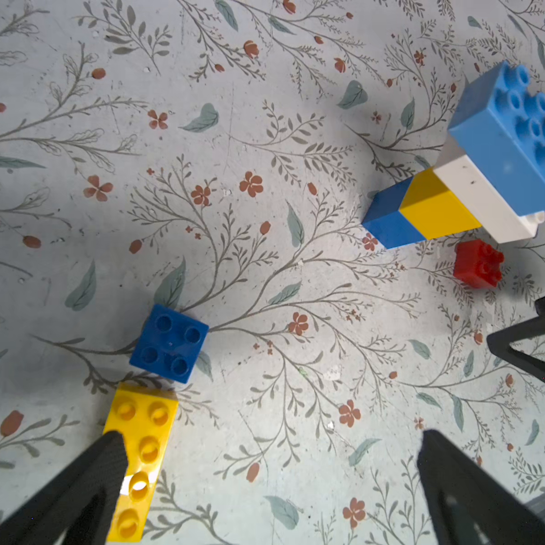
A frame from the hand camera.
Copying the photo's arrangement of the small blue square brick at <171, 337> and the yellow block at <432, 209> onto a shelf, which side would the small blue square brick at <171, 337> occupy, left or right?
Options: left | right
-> left
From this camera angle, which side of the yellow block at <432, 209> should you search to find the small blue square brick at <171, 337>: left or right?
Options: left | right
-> left
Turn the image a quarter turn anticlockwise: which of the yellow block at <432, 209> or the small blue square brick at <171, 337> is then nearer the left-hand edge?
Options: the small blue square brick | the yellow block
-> the yellow block
